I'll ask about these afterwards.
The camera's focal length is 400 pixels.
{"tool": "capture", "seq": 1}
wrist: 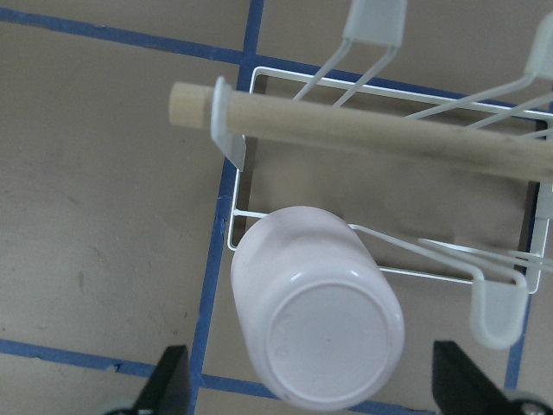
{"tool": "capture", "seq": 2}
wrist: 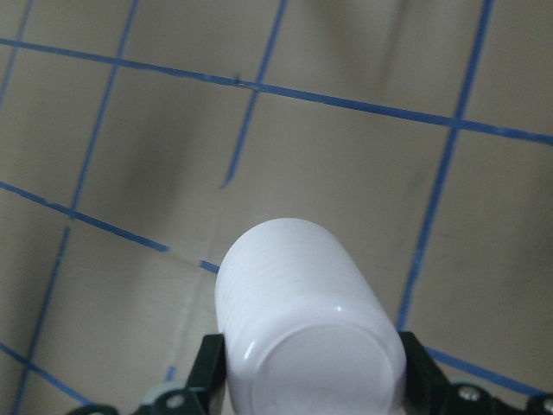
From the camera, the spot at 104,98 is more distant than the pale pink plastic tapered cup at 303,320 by 48.9 cm.
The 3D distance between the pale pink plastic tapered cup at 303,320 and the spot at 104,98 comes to 59.3 cm.
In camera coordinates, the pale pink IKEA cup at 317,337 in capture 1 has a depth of 14.0 cm.
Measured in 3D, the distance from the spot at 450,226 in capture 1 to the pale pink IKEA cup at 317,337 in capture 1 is 19.9 cm.
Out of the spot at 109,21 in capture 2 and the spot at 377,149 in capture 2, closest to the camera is the spot at 377,149 in capture 2.
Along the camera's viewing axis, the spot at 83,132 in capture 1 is 29.1 cm out.
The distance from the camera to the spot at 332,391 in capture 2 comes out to 12.3 cm.
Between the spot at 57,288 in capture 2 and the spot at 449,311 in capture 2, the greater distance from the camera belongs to the spot at 57,288 in capture 2.
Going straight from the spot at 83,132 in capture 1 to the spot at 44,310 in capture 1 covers 13.3 cm.
